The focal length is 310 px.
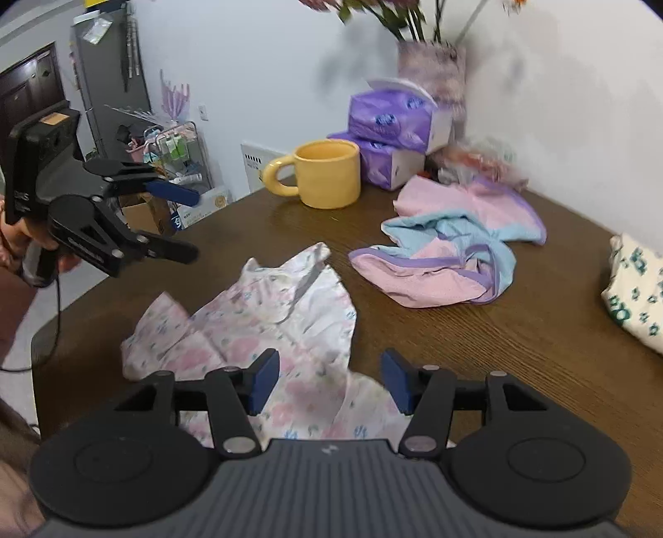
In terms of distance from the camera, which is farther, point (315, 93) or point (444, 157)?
point (315, 93)

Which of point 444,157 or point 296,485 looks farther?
point 444,157

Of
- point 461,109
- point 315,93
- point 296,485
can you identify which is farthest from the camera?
point 315,93

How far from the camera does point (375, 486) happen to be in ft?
0.147

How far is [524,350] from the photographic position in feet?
0.801

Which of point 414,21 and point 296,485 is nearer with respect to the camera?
point 296,485

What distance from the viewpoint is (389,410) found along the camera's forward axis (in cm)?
21.1

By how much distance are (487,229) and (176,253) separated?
0.353 m

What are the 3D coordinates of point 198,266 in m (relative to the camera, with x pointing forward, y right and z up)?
(0.365, -0.168, 0.019)

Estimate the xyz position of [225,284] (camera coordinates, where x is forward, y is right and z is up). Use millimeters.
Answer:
(337, -119, -4)

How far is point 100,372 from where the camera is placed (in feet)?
0.829

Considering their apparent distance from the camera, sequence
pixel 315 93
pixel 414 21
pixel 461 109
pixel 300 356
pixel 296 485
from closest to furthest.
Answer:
1. pixel 296 485
2. pixel 300 356
3. pixel 414 21
4. pixel 461 109
5. pixel 315 93

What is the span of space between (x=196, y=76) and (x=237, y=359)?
1.483 m

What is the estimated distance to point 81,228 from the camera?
16.6cm

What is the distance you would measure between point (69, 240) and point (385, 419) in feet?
0.873

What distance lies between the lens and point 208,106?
3.953 ft

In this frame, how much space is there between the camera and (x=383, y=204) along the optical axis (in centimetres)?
43.5

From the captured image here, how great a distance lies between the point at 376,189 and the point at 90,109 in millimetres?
2603

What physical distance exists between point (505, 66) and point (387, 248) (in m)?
0.433

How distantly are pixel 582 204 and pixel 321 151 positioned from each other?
0.476 metres

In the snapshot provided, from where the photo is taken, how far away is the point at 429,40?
37.3 centimetres

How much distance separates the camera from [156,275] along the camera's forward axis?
359 mm

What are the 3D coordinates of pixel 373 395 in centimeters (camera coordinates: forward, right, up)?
(22.0, 3.1, -8.5)
